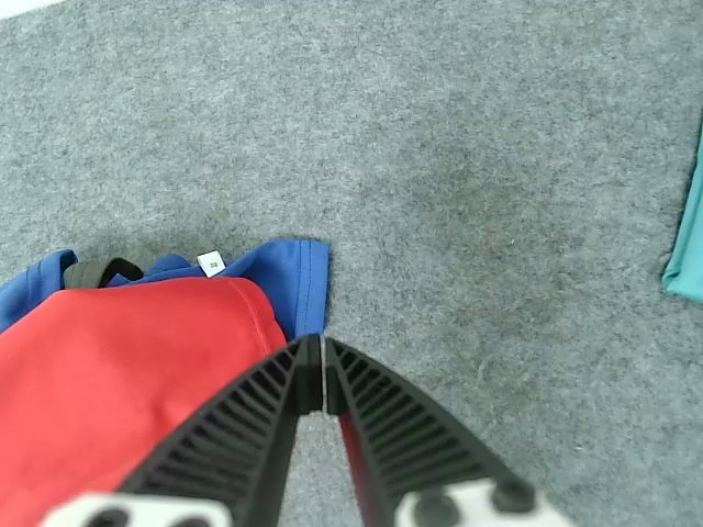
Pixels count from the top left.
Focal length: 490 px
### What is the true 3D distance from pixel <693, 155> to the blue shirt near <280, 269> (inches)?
10.8 in

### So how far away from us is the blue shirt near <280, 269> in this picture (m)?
0.317 m

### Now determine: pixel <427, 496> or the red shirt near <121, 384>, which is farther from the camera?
the red shirt near <121, 384>

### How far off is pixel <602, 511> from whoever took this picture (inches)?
11.2 in

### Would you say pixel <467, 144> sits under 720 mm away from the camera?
yes

